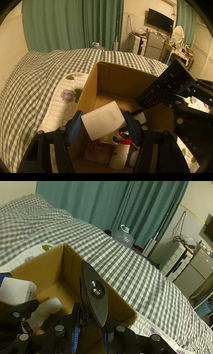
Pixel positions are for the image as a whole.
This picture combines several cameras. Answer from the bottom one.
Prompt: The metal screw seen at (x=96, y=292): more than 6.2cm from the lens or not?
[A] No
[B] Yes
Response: B

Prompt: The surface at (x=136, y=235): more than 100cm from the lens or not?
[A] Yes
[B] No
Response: A

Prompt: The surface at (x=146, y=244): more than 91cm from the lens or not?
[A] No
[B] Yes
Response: B

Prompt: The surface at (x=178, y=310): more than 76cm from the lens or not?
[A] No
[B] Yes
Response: A

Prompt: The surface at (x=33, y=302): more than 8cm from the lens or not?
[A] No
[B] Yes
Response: B

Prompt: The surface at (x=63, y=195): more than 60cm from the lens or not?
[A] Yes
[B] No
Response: A

